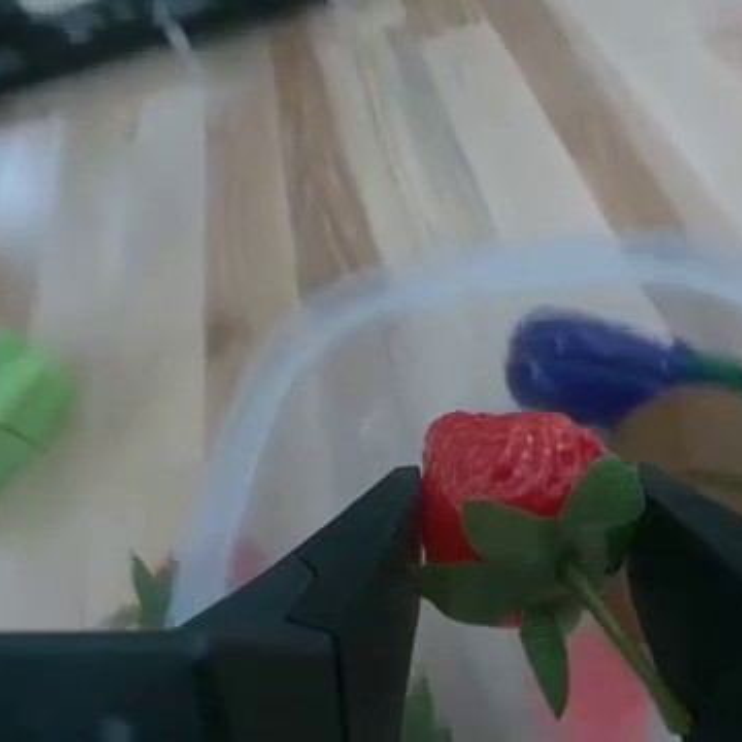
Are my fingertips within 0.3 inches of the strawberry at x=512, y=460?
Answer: No.
